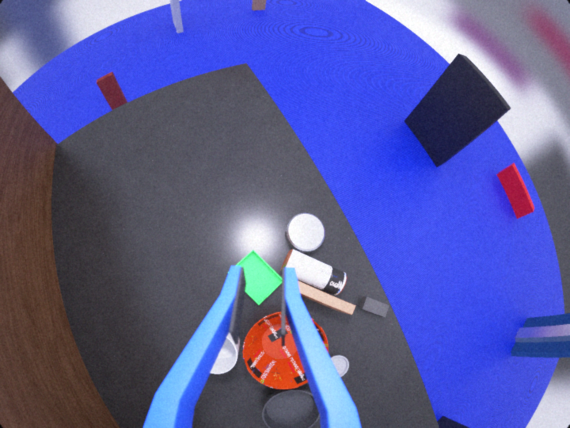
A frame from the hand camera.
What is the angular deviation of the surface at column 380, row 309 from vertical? 89°.
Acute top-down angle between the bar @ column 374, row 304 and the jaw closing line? 24°.
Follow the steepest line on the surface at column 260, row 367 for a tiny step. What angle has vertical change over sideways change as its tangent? 66°.
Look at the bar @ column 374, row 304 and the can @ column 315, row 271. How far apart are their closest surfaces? 2.8 inches.
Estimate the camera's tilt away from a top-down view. 21°.
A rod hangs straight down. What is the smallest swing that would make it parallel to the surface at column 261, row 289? 90°.
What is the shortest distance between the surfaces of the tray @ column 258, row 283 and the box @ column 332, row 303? 0.7 inches.
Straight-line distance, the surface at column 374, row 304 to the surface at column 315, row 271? 6.8 inches.
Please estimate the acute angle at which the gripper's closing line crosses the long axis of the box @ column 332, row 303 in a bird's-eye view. 25°.
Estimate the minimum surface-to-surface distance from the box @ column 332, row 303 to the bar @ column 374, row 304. 1.6 inches.
